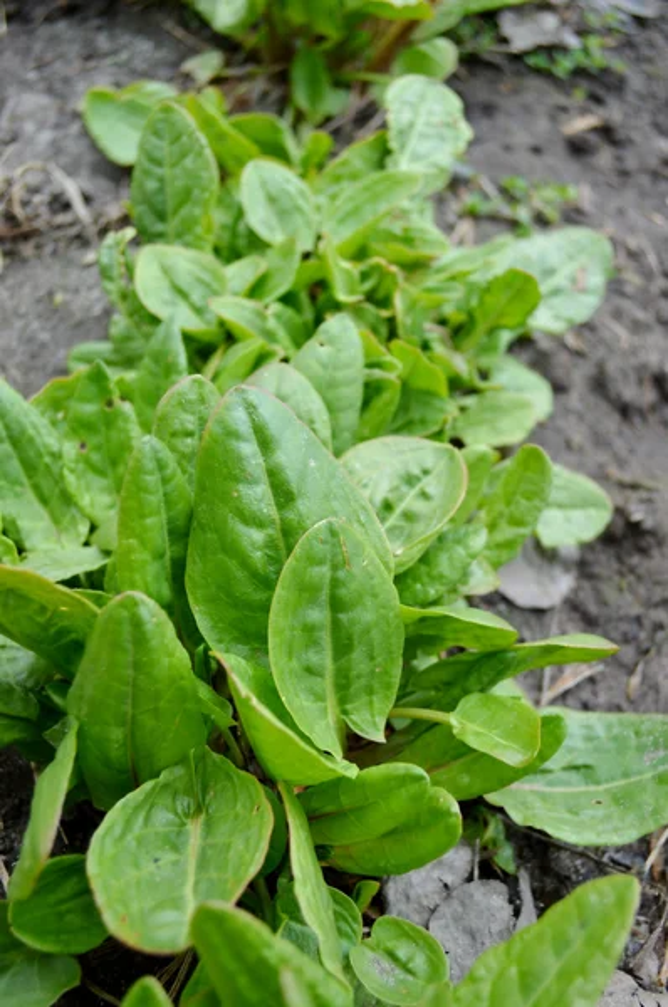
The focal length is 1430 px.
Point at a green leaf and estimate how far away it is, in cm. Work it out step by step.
Pixel: (260, 512)
Opposite edges: (224, 650), (287, 408)
Span in the image = √((287 - 224)² + (650 - 408)²) = 250 px
Physical span ≈ 9.0 cm
Distance from the camera = focal length · physical span / span in the image = 1430 · 9.0 / 250 = 51.5 cm
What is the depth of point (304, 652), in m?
0.508
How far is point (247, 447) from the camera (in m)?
0.504
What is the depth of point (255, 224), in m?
0.702
